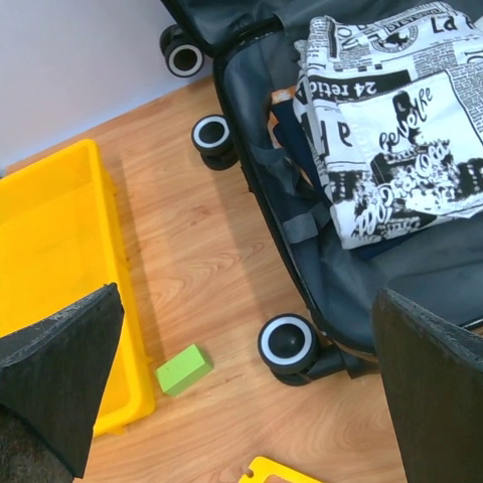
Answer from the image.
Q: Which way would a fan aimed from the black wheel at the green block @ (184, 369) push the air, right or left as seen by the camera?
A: left
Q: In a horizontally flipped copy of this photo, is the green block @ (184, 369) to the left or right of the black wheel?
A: right
